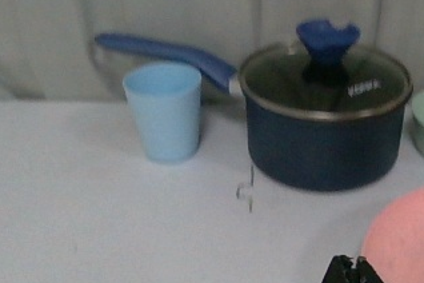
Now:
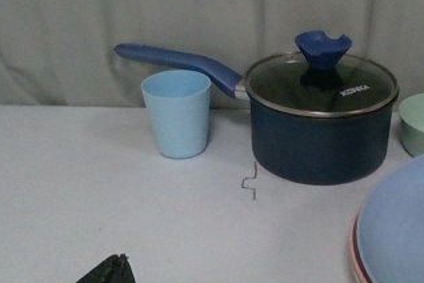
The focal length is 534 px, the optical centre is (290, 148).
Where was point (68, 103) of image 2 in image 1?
[46, 97]
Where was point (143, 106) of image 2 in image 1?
[126, 103]
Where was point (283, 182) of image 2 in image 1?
[283, 189]
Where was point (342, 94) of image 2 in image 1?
[348, 91]
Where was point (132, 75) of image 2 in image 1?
[115, 66]
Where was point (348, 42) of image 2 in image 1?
[355, 32]
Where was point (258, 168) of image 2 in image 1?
[255, 173]
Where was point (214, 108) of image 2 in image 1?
[206, 103]
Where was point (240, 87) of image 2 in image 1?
[235, 82]
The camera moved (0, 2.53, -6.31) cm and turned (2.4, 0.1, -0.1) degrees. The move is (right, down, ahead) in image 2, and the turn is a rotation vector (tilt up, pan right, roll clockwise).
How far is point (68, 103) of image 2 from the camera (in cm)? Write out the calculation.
In image 1: (46, 97)
Lens distortion: small
Corrected for the turn = (46, 97) rotated by (-2.4, -0.1, 0.1) degrees = (46, 119)
Shift in x = 46 − 68 = -22 px
Pixels from centre = 46 − 290 = -244 px
Depth = (focal length × move right − pixels from centre × move ahead) / shift = (534 × 0 − (-244) × (-6.31)) / (-22) = (0 − 1539.64) / (-22) = -1539.64 / (-22) = 70.0 cm
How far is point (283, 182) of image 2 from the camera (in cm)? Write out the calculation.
In image 1: (283, 189)
Lens distortion: small
Corrected for the turn = (283, 189) rotated by (-2.4, -0.1, 0.1) degrees = (282, 212)
Shift in y = 212 − 182 = 30 px
Pixels from centre = 212 − 148 = 64 px
Depth = (focal length × move down − pixels from centre × move ahead) / shift = (534 × 2.53 − 64 × (-6.31)) / 30 = (1351.02 − (-403.84)) / 30 = 1754.86 / 30 = 58.5 cm
